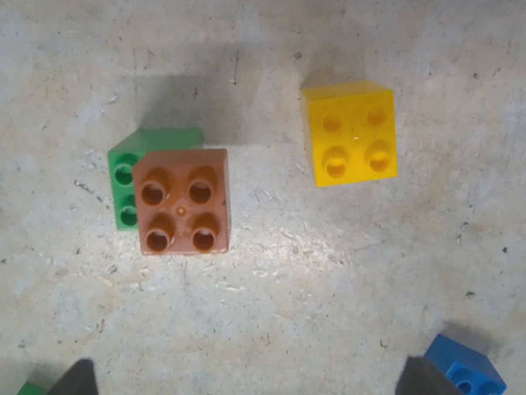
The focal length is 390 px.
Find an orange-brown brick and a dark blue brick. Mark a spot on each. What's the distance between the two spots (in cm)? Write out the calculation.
Orange-brown brick: at (184, 200), depth ≈ 13.7 cm
Dark blue brick: at (468, 373), depth ≈ 19.6 cm
Difference across the image ≈ 15.8 cm
Depth difference = 19.6 - 13.7 = 5.9 cm
Distance = √(difference across the image² + depth difference²) = √(15.8² + 5.9²) = 16.9 cm
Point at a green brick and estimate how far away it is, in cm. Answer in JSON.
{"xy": [125, 164], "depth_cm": 15.0}
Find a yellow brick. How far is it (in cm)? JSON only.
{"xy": [354, 132], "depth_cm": 14.9}
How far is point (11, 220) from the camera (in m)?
0.204
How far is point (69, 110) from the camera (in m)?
0.190
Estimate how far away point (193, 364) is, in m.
0.222
